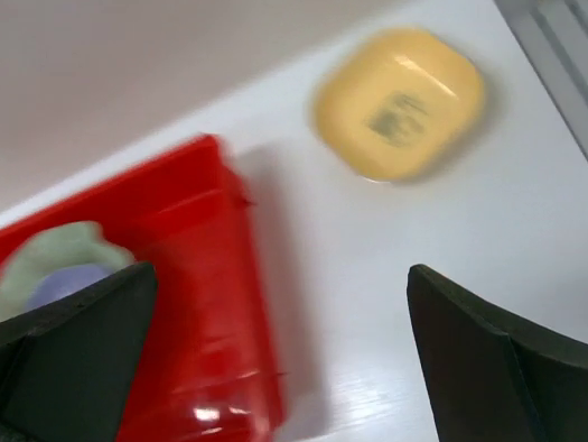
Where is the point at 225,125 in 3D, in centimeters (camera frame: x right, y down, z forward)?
(-8.0, -11.2, 51.6)

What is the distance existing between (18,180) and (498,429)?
66.3 centimetres

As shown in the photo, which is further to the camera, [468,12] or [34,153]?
[34,153]

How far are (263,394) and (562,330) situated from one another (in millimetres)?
233

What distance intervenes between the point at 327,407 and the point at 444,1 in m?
0.409

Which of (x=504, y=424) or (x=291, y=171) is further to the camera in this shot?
(x=291, y=171)

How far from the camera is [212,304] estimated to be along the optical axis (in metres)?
0.455

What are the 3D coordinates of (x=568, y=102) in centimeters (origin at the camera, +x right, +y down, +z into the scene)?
(23.9, -10.3, 37.6)

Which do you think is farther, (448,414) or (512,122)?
(512,122)

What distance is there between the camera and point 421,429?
350mm

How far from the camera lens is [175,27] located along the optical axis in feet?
1.414

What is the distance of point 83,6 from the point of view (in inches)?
15.17

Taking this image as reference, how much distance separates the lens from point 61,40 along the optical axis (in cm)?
41.2

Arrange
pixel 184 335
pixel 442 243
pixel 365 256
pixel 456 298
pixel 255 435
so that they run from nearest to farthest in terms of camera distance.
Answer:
pixel 456 298, pixel 255 435, pixel 442 243, pixel 365 256, pixel 184 335

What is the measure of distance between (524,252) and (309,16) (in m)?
0.313

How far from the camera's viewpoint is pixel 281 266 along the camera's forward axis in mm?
438

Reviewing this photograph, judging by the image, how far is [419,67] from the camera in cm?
42.5

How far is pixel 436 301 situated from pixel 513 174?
30.1 centimetres

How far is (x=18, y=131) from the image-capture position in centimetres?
50.8

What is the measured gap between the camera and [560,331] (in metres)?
0.329

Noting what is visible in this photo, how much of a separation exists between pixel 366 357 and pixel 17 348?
338 mm

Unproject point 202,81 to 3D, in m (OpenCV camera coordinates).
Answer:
(-0.106, -0.161, 0.507)

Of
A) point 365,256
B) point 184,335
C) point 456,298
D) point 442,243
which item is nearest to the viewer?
point 456,298
